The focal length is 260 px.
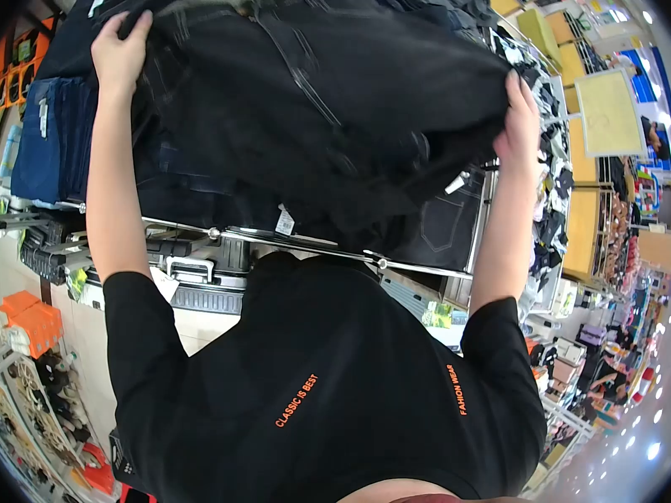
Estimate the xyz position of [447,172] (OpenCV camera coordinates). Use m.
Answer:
(0.187, -0.133, 0.389)

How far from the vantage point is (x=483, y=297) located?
35.8 cm

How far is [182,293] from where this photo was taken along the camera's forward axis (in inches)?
28.38

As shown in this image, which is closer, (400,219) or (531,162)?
(531,162)

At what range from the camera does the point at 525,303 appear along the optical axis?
2.820ft

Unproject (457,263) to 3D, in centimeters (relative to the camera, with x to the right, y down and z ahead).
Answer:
(38.1, 3.8, 74.4)

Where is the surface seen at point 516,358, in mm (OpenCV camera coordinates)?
(228, 135, 247)

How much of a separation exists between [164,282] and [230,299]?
0.22 meters

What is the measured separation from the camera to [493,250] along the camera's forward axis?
0.33 metres

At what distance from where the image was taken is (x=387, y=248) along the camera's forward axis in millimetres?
663

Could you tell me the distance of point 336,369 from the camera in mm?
227

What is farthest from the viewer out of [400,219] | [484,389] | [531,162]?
[400,219]

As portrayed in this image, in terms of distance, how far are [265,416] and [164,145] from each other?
56.1 centimetres

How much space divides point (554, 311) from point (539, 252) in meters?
1.15

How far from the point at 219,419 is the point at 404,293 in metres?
1.08

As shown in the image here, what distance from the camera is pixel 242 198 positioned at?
53.2 centimetres

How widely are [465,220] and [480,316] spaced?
0.46 metres

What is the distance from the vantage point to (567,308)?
1469mm

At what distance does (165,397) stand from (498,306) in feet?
1.34

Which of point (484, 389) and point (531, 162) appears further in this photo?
point (531, 162)

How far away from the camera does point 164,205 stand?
48.7 cm

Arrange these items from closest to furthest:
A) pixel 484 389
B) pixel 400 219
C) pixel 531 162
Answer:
1. pixel 484 389
2. pixel 531 162
3. pixel 400 219
